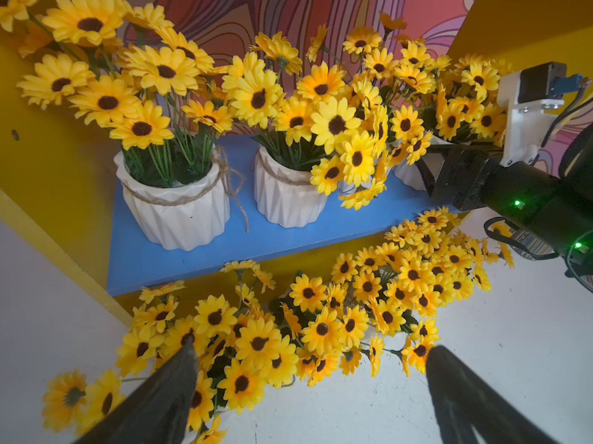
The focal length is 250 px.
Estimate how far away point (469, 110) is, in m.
0.28
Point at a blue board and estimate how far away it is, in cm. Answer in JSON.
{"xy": [142, 265], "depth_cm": 23.8}
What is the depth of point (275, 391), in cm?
32.2
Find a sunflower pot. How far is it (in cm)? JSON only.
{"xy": [411, 179], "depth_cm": 38.0}
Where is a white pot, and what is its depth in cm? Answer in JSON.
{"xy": [290, 205], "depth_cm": 26.7}
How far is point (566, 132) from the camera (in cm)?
59.7
